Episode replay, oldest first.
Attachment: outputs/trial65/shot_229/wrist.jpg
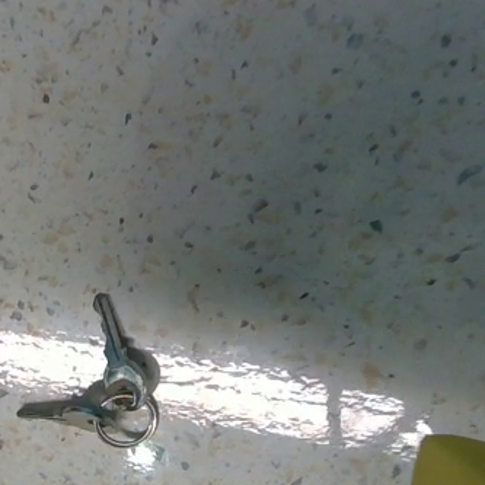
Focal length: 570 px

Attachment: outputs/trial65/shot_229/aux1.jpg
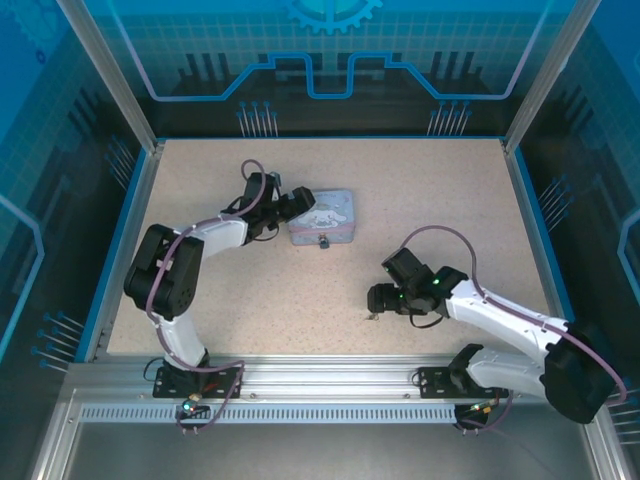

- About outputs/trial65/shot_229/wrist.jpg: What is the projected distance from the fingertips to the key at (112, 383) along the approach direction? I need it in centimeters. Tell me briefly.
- The key at (112, 383): 4.8 cm.
